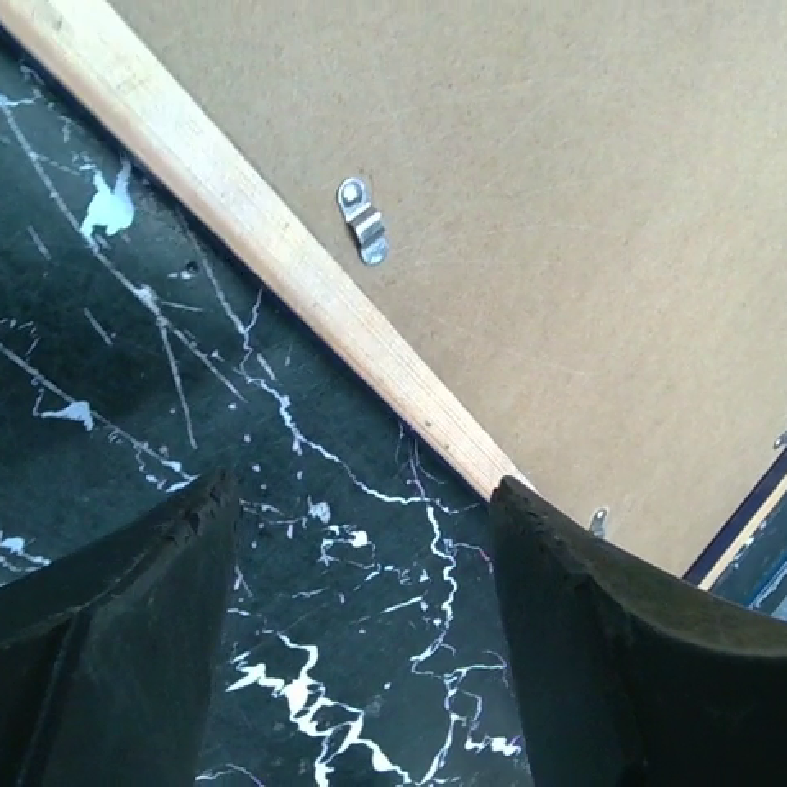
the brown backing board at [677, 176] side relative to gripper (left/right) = Right
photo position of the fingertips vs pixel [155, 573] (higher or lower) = Higher
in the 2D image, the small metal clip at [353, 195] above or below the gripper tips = Above
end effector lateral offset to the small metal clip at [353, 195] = Left: 0.2 centimetres
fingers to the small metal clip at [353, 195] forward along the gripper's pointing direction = 6.2 centimetres
